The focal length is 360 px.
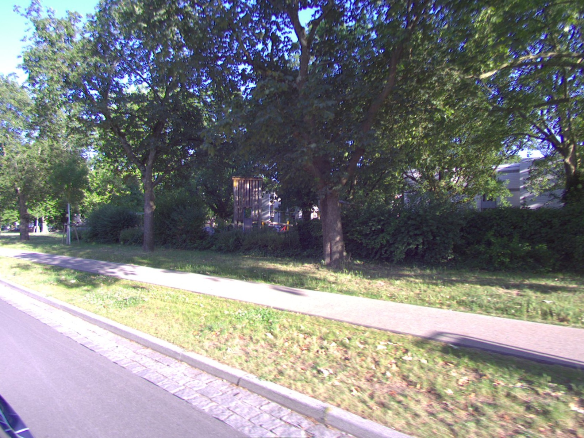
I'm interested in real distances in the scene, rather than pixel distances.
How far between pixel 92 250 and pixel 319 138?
1521 cm

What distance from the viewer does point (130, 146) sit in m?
16.3

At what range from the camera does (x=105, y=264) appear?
498 inches

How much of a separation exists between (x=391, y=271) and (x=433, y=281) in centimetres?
148

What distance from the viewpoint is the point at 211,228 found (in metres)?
16.4

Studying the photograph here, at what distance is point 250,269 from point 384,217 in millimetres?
3862

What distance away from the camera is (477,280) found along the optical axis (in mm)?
7382

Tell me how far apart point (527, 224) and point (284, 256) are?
695 centimetres

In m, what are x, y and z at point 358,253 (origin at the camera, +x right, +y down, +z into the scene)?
(1.90, 0.94, 10.39)

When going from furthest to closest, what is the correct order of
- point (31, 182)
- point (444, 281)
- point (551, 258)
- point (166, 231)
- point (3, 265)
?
point (31, 182), point (166, 231), point (3, 265), point (551, 258), point (444, 281)

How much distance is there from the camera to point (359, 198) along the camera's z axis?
11.6 meters

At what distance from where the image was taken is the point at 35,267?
1215 centimetres

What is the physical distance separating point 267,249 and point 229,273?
3.51 meters

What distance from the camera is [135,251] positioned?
16.8 metres

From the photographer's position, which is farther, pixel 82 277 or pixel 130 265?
pixel 130 265

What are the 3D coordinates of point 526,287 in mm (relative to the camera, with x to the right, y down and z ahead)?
(4169, 1180, 6607)

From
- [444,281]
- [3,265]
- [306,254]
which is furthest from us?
[3,265]

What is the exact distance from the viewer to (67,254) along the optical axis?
17.4 metres

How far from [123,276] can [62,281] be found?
4.70 feet

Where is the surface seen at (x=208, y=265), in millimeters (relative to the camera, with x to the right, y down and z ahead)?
(-2561, 1377, 11075)

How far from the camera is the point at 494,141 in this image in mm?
30156

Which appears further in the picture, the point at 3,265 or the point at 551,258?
the point at 3,265

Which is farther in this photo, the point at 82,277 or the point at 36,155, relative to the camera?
the point at 36,155
